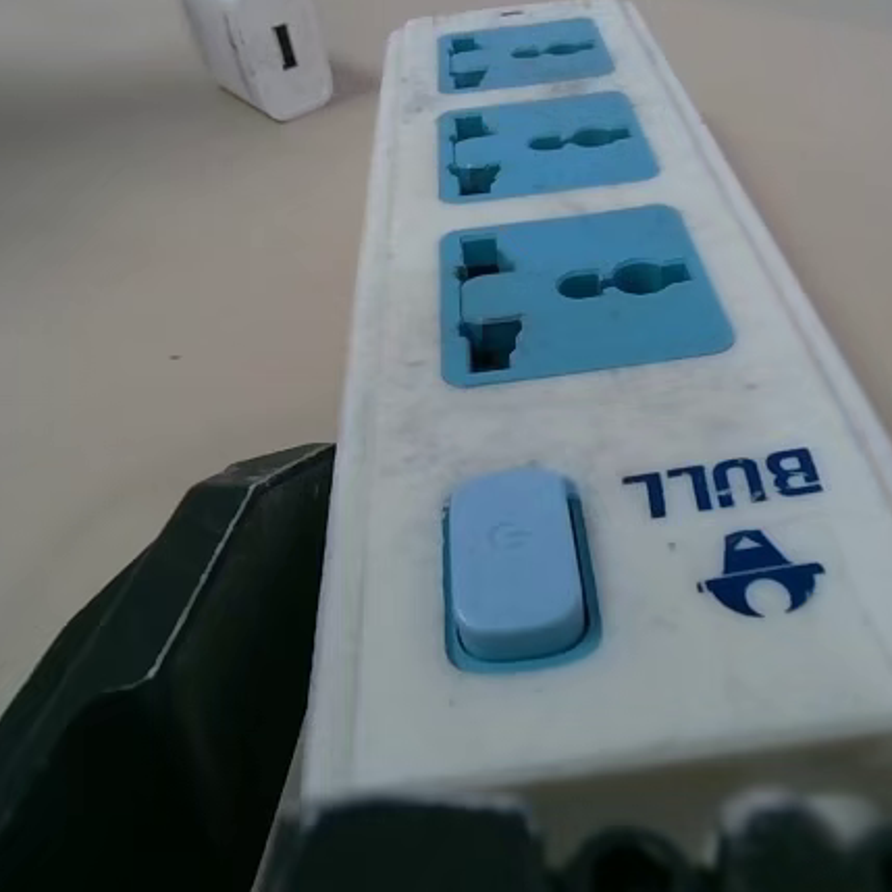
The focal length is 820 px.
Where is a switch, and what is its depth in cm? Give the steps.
Pixel: (516, 579)
Opposite edges: (498, 472), (525, 660)
Size in the image = √((525 − 498)² + (660 − 472)²) = 190 px
True size ≈ 1.6 cm
Distance from the camera = focal length × true size ÷ size in the image = 820 × 1.6 ÷ 190 = 6.9 cm
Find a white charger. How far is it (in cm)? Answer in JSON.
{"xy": [248, 7], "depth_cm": 21.3}
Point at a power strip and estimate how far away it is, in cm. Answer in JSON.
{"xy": [645, 579], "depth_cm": 6.9}
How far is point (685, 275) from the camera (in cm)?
9.9
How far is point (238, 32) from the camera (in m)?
0.216
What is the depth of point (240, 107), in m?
0.249
